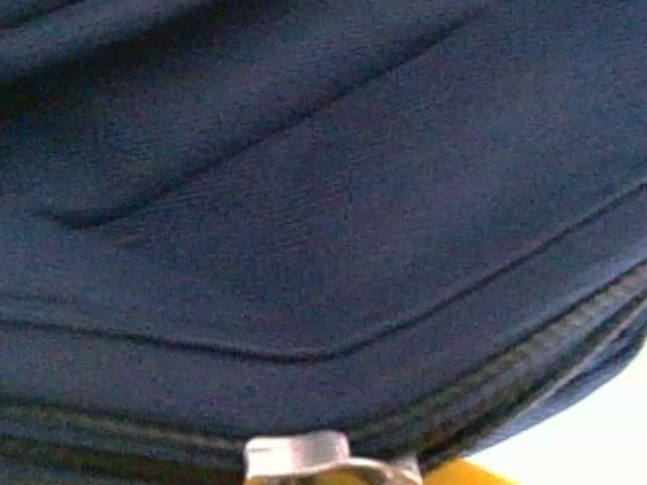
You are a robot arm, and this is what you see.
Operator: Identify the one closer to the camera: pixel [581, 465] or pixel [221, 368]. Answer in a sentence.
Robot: The closer one is pixel [221, 368].
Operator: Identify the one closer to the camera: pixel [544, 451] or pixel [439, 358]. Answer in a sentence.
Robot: The closer one is pixel [439, 358].
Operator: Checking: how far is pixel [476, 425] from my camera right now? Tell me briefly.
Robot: 8.0 cm, roughly.
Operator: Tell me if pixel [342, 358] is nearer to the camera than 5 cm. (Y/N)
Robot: N
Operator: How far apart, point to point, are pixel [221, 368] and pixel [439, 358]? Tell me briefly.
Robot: ~2.2 cm
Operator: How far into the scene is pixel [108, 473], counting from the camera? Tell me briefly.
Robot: 6.8 cm, roughly.
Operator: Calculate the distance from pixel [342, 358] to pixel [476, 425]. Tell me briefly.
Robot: About 1.6 cm, straight-line.
